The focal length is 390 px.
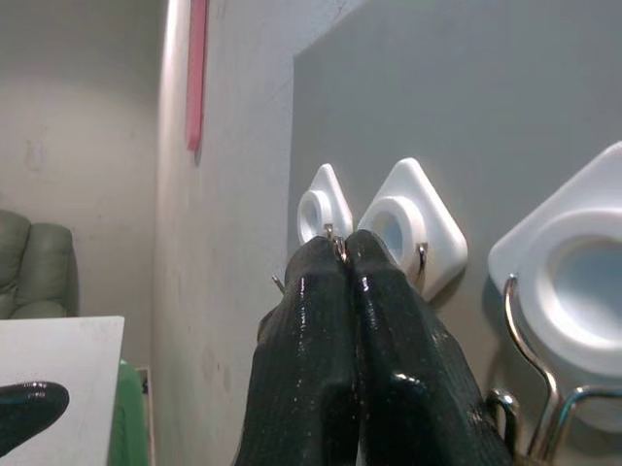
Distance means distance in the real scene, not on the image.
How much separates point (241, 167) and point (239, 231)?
55 mm

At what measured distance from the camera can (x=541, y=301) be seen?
7.5 cm

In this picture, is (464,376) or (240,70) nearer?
(464,376)

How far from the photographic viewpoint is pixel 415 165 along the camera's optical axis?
0.118 metres

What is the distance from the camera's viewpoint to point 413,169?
4.63 inches

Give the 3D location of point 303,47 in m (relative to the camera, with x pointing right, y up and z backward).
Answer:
(-0.003, 0.098, -0.210)

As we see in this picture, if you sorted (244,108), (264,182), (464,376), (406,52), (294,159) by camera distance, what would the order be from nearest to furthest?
(464,376) → (406,52) → (294,159) → (264,182) → (244,108)

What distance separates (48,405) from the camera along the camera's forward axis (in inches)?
6.56

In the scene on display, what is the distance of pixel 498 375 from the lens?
0.299 ft

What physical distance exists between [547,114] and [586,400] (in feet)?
0.190

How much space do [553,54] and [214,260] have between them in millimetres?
400

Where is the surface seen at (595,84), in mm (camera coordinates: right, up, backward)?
(56, 28, -76)

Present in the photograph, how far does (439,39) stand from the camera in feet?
0.370

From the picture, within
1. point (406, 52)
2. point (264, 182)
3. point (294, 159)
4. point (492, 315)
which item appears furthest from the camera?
point (264, 182)

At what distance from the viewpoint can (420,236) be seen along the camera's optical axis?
0.111 metres

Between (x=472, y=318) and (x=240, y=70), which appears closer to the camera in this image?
(x=472, y=318)

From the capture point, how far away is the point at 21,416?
0.544 feet

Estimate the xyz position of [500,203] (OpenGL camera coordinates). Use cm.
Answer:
(4.6, 0.6, -9.4)

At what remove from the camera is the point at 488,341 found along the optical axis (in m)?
0.096

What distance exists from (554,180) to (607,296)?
0.085ft
